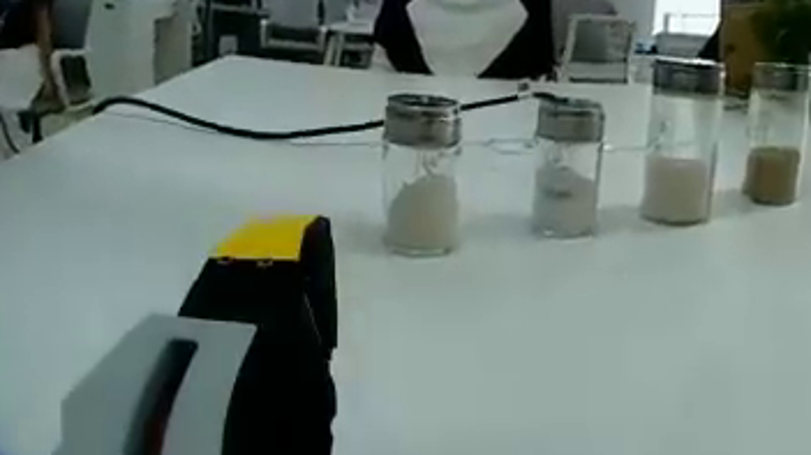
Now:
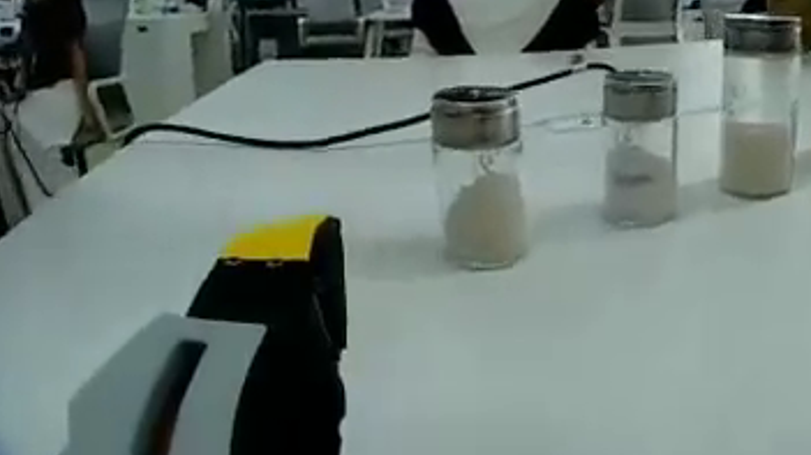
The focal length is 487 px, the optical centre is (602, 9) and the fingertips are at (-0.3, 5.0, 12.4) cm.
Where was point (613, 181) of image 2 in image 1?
[540, 194]
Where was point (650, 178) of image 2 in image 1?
[572, 195]
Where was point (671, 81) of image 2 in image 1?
[599, 110]
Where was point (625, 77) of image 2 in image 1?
[558, 102]
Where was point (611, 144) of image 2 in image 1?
[541, 161]
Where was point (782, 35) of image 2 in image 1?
[707, 78]
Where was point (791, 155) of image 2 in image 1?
[709, 190]
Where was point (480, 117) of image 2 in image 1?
[427, 119]
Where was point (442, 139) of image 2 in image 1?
[391, 137]
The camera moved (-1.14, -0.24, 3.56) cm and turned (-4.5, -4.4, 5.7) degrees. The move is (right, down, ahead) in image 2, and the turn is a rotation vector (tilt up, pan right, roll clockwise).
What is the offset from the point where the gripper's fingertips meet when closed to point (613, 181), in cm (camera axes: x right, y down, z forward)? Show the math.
Same point in image 1: (540, 194)
Lens distortion: too large to triangulate
Depth by eye ≈ 27.8 cm
Right of the camera ≈ 0.7 cm
Down from the camera ≈ 10.2 cm
From the fingertips = (right, down, depth) - fingertips = (0.7, 10.2, 27.8) - (-0.3, 5.0, 12.4) = (1.0, 5.2, 15.4) cm
If I closed now, would that point be between the fingertips? no
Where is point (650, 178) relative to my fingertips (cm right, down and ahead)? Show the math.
Same point in image 1: (572, 195)
Lens distortion: too large to triangulate
Depth by eye ≈ 27.2 cm
Right of the camera ≈ 2.8 cm
Down from the camera ≈ 9.9 cm
From the fingertips = (right, down, depth) - fingertips = (2.8, 9.9, 27.2) - (-0.3, 5.0, 12.4) = (3.1, 4.9, 14.8) cm
If I closed now, would that point be between the fingertips? no
